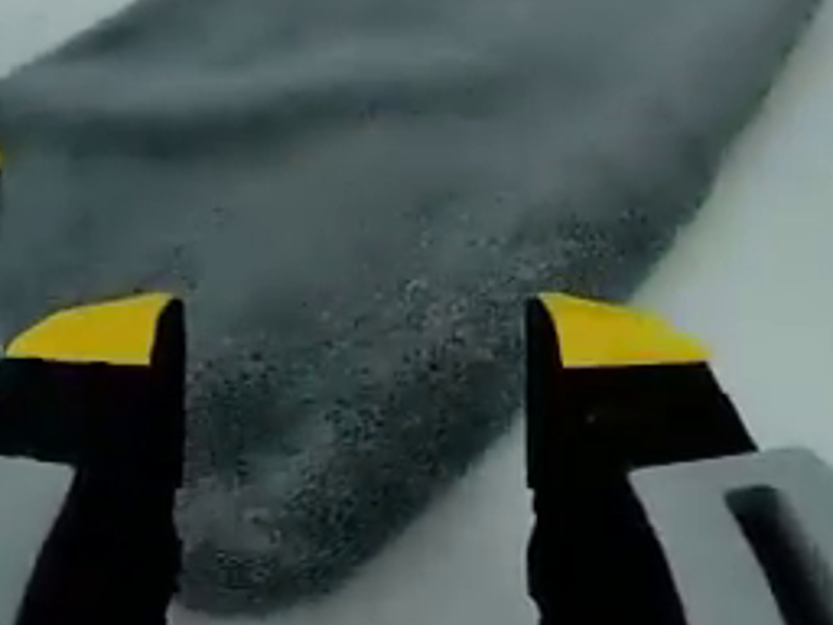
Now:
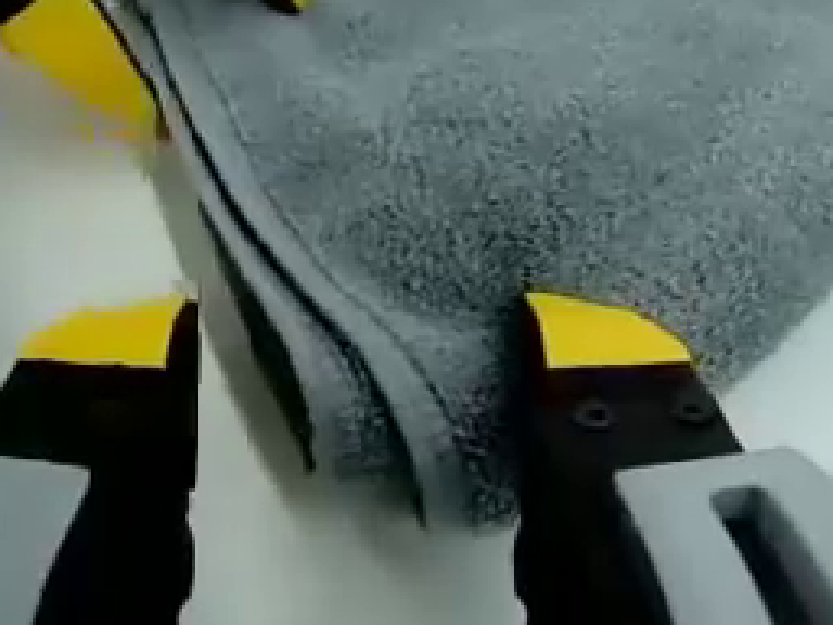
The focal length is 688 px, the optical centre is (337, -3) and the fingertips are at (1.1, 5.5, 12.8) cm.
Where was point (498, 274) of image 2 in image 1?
[217, 426]
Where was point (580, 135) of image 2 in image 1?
[281, 304]
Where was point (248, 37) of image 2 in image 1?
out of view
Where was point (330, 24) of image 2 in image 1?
[59, 241]
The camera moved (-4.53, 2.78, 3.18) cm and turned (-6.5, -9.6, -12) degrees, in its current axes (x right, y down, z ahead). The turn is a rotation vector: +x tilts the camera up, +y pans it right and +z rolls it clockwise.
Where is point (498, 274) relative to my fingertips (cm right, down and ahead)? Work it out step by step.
Match in image 1: (217, 426)
Lens distortion: too large to triangulate
Estimated depth ≈ 11.9 cm
Right of the camera ≈ 3.0 cm
Down from the camera ≈ 5.2 cm
Offset = (right, down, depth) - fingertips = (3.0, 5.2, 11.9) - (1.1, 5.5, 12.8) = (1.9, -0.3, -0.9) cm
Between the fingers? yes
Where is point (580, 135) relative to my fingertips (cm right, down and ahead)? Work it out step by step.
Match in image 1: (281, 304)
Lens distortion: too large to triangulate
Estimated depth ≈ 13.7 cm
Right of the camera ≈ 5.1 cm
Down from the camera ≈ 2.9 cm
Offset = (right, down, depth) - fingertips = (5.1, 2.9, 13.7) - (1.1, 5.5, 12.8) = (4.0, -2.6, 0.9) cm
Between the fingers? no
